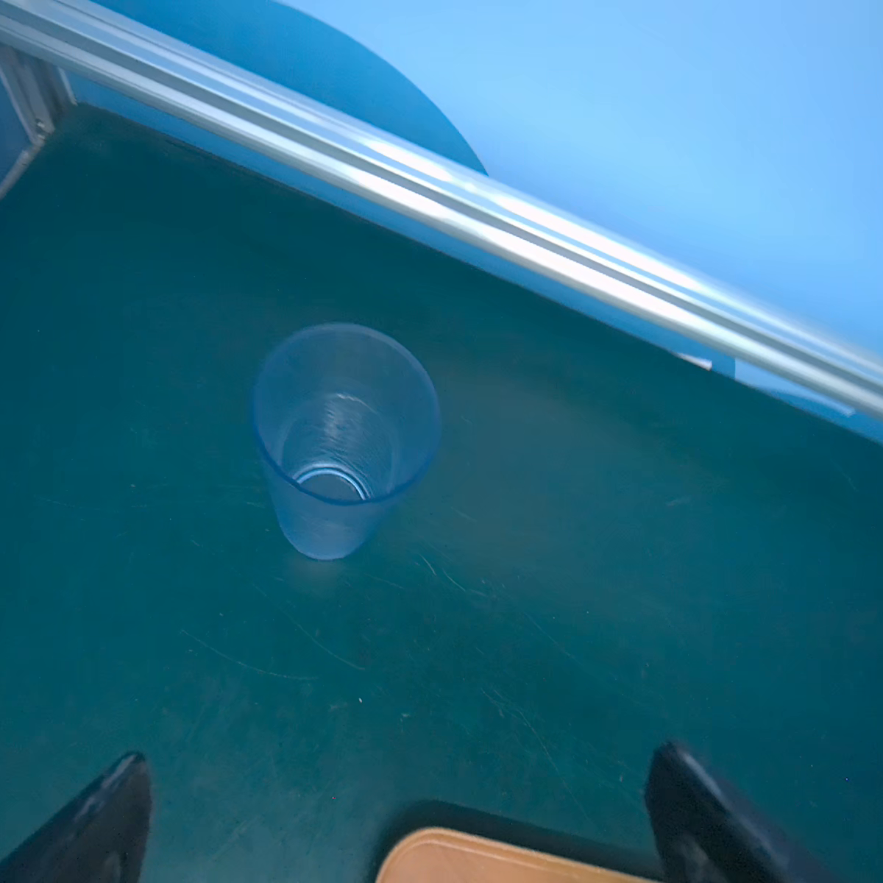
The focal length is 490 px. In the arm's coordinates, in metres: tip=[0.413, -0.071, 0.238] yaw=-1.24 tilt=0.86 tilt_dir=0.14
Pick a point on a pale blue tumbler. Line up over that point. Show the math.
Pale blue tumbler: at (320, 366)
Where the gripper would land: (310, 718)
Gap right in the image ≈ -0.012 m (as if seen from straight overhead; perspective puts the point's pixel right of the landing spot)
Gap up in the image ≈ 0.150 m
Image right, in the arm's axes = (cos(yaw), sin(yaw)) = (cos(-1.24), sin(-1.24)) = (0.325, -0.946)
Image up, in the arm's axes = (-sin(yaw), cos(yaw)) = (0.946, 0.325)
Move = gap right × image right + gap up × image up = -0.012 × (0.325, -0.946) + 0.150 × (0.946, 0.325) = (0.138, 0.060) m
New position = tip + move = (0.413, -0.071) + (0.138, 0.060) = (0.551, -0.011) m
Length of the move = √(0.138² + 0.060²) = 0.150 m
Lined up already (within 0.02 m)? 0.150 ≥ 0.02, so no
